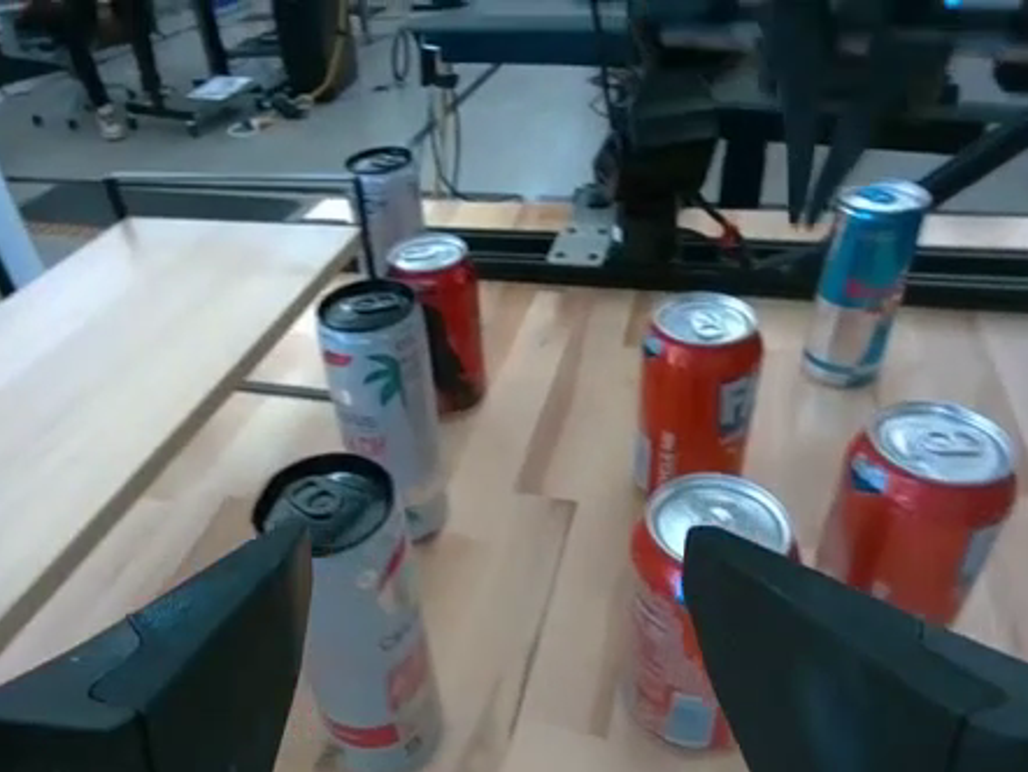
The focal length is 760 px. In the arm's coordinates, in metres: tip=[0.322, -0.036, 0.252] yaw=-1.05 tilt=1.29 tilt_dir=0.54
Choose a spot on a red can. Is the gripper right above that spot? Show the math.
Red can: pixel (666, 624)
Where the gripper would land: below the picture
Offset right in the picture ≈ 0.071 m
Offset up in the picture ≈ 0.120 m
Picture right, in the arm's axes = (cos(yaw), sin(yaw)) = (cos(-1.05), sin(-1.05)) = (0.498, -0.867)
Picture up, in the arm's axes = (-sin(yaw), cos(yaw)) = (0.867, 0.498)
Move = offset right × picture right + offset up × picture up = 0.071 × (0.498, -0.867) + 0.120 × (0.867, 0.498) = (0.139, -0.002) m
Target = tip + move = (0.322, -0.036) + (0.139, -0.002) = (0.461, -0.038) m
Distance to move = √(0.139² + (-0.002)²) = 0.139 m
Lined up (within 0.02 m)? 0.139 ≥ 0.02, so no
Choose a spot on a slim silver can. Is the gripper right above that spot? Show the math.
Slim silver can: pixel (366, 615)
Where the gripper would land: below the picture
Offset right in the picture ≈ -0.045 m
Offset up in the picture ≈ 0.109 m
Picture right, in the arm's axes = (cos(yaw), sin(yaw)) = (cos(-1.05), sin(-1.05)) = (0.498, -0.867)
Picture up, in the arm's axes = (-sin(yaw), cos(yaw)) = (0.867, 0.498)
Move = offset right × picture right + offset up × picture up = -0.045 × (0.498, -0.867) + 0.109 × (0.867, 0.498) = (0.072, 0.093) m
Target = tip + move = (0.322, -0.036) + (0.072, 0.093) = (0.394, 0.057) m
Distance to move = √(0.072² + 0.093²) = 0.118 m
Lined up (within 0.02 m)? 0.118 ≥ 0.02, so no
